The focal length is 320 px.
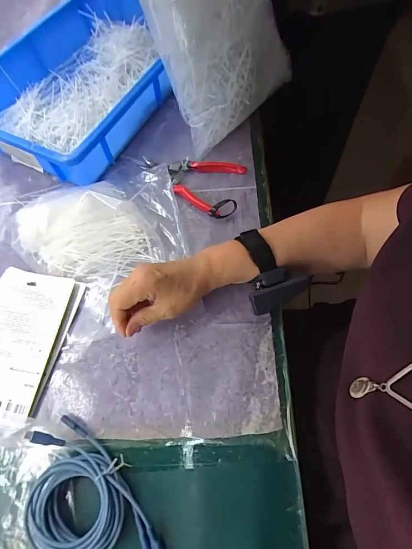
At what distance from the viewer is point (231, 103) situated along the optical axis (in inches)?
18.64

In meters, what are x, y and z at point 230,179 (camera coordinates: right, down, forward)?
(0.038, -0.147, 0.500)

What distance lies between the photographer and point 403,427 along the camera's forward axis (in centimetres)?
20.9

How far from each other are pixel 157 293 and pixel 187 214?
16.7cm

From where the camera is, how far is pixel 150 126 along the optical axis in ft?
1.857

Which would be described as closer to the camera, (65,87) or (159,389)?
(159,389)

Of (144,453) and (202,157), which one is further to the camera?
(202,157)

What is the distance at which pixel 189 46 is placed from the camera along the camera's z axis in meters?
0.433

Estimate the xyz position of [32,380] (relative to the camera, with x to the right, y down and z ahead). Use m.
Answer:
(-0.201, 0.123, 0.373)

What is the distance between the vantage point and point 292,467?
33.1cm

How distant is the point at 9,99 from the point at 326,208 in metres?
0.590

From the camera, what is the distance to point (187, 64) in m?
0.437

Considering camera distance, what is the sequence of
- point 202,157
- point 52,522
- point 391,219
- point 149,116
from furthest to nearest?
point 149,116 > point 202,157 > point 391,219 > point 52,522

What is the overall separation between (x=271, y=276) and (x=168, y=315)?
0.407ft

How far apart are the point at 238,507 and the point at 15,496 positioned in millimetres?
232

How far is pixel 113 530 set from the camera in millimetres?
308

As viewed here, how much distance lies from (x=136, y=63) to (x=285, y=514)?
71.3cm

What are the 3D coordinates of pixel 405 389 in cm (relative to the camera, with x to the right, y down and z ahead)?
(13.8, 7.9, 22.2)

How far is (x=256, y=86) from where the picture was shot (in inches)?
19.87

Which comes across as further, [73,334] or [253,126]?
[253,126]

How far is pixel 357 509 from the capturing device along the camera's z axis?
21.0 centimetres

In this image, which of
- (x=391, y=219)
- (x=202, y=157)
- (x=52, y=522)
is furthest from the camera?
(x=202, y=157)

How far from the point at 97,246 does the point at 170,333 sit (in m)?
0.155
